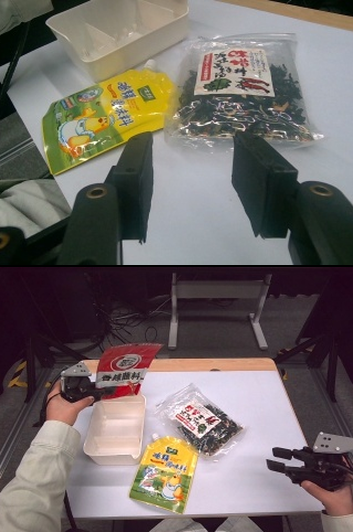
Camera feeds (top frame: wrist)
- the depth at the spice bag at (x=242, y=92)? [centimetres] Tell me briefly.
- The range from the camera to the spice bag at (x=242, y=92) is 30 cm.
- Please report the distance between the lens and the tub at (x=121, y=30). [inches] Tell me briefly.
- Measured from the camera, the tub at (x=121, y=30) is 20 in away.
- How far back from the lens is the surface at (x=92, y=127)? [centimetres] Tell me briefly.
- In this image, the depth of the surface at (x=92, y=127) is roughly 32 cm.
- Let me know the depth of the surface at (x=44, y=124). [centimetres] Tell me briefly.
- The surface at (x=44, y=124) has a depth from the camera of 34 cm.
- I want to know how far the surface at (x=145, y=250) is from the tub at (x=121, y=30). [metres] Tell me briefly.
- The straight-line distance between the surface at (x=145, y=250) and the tub at (x=121, y=30) is 0.45 m.
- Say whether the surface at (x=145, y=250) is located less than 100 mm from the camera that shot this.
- no
